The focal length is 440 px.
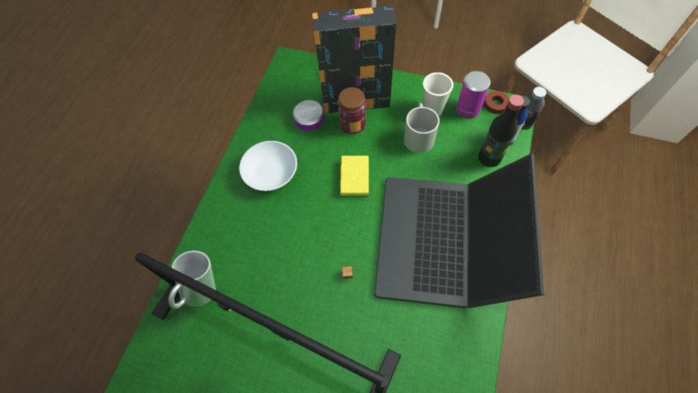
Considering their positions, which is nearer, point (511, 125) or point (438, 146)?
point (511, 125)

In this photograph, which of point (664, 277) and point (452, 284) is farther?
point (664, 277)

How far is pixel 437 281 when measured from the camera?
3.271ft

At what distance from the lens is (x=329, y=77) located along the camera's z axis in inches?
43.70

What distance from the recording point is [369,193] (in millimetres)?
1118

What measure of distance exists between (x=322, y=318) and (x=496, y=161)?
22.80 inches

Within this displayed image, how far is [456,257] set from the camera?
1.021 m

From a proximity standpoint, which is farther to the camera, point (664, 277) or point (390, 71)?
point (664, 277)

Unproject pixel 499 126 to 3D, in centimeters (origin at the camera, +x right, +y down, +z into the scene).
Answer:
(34.5, -15.9, 100.9)

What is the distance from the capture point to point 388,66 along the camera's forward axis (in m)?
1.095

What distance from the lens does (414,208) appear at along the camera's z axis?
108.2 centimetres

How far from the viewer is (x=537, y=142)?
2.277 metres

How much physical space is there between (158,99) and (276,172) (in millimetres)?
1682

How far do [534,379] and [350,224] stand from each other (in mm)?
1211

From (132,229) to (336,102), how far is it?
4.716 feet

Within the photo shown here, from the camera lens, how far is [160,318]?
38.69 inches

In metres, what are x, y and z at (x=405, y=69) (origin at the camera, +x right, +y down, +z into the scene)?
(0.324, -0.726, 2.530)

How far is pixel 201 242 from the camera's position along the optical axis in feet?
3.523

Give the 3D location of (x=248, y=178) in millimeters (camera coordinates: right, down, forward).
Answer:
(-258, -45, 1127)

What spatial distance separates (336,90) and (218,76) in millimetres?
1628

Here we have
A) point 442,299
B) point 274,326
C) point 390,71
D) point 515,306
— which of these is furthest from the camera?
point 515,306

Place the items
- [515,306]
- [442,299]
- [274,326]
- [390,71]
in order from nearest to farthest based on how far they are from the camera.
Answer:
[274,326]
[442,299]
[390,71]
[515,306]

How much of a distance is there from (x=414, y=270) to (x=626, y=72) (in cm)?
152.0
